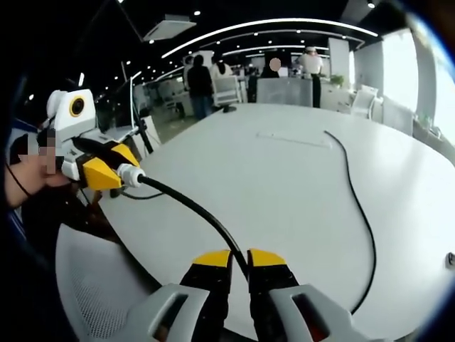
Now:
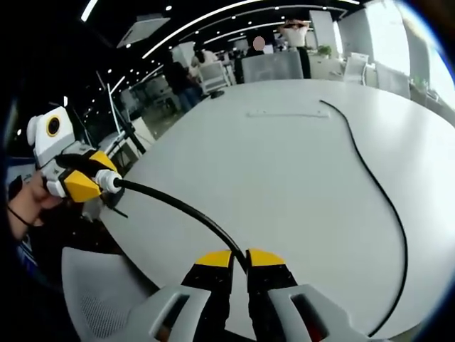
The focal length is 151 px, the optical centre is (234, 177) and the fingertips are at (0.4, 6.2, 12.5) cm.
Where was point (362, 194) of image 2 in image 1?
[348, 219]
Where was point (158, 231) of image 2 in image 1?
[163, 228]
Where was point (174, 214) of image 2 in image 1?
[179, 214]
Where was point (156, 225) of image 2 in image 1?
[161, 222]
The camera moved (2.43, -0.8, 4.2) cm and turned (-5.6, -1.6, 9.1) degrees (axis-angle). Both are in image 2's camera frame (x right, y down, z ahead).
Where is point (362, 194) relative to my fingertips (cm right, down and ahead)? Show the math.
Match in image 1: (348, 219)
Lens distortion: too large to triangulate
Depth by eye: about 20.4 cm
Right of the camera: about 24.0 cm
Down from the camera: about 3.2 cm
From the fingertips = (right, down, depth) - fingertips = (24.0, 3.2, 20.4) - (0.4, 6.2, 12.5) = (23.6, -3.0, 7.9) cm
Between the fingers? no
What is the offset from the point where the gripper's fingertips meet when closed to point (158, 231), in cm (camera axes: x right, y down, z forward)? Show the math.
Match in image 1: (163, 228)
Lens distortion: too large to triangulate
Depth by eye: about 28.8 cm
Right of the camera: about -16.7 cm
Down from the camera: about 12.1 cm
From the fingertips = (right, down, depth) - fingertips = (-16.7, 12.1, 28.8) - (0.4, 6.2, 12.5) = (-17.1, 5.9, 16.3) cm
Between the fingers? no
